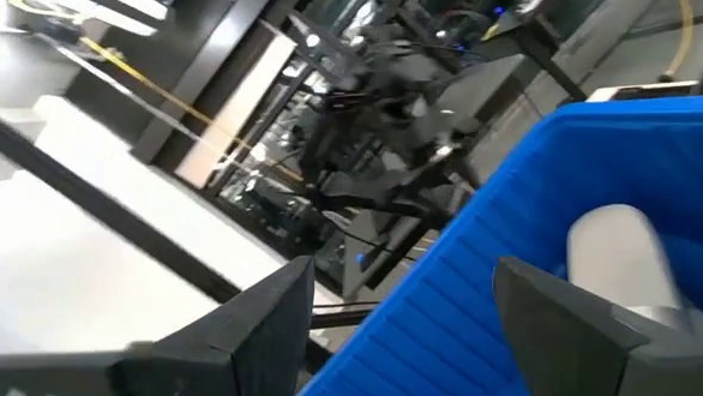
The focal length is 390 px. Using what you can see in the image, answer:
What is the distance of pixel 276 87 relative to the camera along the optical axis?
356.6cm

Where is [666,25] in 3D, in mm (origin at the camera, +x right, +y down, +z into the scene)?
(1999, -1094, 2364)

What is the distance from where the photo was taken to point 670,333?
0.060m

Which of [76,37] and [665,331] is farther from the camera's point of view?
[76,37]

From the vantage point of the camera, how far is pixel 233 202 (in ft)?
12.479

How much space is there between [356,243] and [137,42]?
3.160 m

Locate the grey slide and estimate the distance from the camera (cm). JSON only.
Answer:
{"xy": [620, 258], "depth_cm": 35.6}

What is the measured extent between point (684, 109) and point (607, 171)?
0.511 ft

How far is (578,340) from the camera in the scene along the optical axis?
2.66 inches

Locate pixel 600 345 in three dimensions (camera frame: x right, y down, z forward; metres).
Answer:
(0.041, 0.024, 0.061)

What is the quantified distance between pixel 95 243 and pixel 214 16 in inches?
83.52

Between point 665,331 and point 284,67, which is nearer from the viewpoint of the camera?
point 665,331

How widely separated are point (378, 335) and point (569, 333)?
417mm

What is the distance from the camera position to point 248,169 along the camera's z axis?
12.219 ft

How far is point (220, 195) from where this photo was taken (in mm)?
3783

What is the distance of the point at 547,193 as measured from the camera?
0.466 metres

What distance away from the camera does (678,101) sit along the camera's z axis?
29.1 centimetres

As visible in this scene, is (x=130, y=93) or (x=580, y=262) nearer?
(x=580, y=262)
